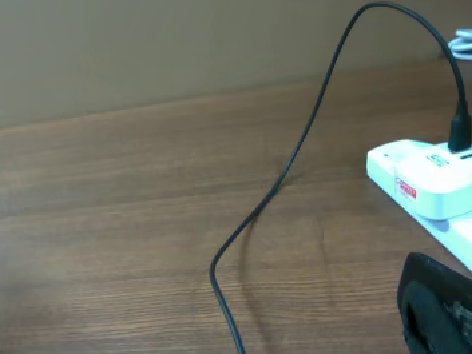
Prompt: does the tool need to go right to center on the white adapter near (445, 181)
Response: yes

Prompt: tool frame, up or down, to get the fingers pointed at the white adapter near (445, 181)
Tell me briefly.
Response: The gripper should go down.

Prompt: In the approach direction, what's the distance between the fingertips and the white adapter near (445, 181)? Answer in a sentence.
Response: Along the tool axis, the white adapter near (445, 181) sits beyond the tool tip by 0.175m.

